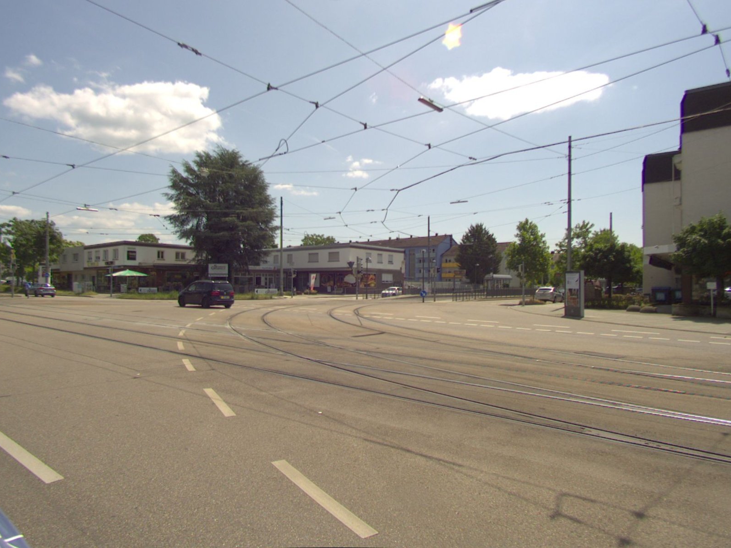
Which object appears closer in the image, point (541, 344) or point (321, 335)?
point (541, 344)

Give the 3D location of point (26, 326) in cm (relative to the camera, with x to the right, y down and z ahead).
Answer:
(-1156, 176, 1487)

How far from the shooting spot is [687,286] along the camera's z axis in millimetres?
33004

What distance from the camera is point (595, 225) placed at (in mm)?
54417

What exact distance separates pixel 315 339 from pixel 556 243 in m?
49.7

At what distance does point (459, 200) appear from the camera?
129ft

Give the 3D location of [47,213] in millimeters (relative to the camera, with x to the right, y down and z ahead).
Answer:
(-43550, -7998, 59752)

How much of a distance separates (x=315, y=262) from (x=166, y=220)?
71.3ft

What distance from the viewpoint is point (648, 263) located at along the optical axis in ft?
132

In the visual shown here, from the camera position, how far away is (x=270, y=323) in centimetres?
1723

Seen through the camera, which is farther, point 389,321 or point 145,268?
point 145,268

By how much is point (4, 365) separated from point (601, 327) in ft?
61.4

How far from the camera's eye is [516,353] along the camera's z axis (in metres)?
10.3

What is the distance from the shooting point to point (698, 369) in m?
8.59

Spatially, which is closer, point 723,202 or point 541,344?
point 541,344

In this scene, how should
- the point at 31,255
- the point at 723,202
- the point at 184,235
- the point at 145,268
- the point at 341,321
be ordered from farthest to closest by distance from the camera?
the point at 31,255
the point at 145,268
the point at 184,235
the point at 723,202
the point at 341,321

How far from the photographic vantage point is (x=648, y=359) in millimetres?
9709

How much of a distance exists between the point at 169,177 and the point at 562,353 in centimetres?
5800

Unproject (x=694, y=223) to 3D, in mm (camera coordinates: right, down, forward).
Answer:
(18543, -2779, 27016)

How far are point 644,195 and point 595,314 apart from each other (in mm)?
21243

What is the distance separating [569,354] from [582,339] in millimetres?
3640

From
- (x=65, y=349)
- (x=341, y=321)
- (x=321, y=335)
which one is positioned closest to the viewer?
(x=65, y=349)

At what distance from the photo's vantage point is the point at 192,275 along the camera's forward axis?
6435 centimetres
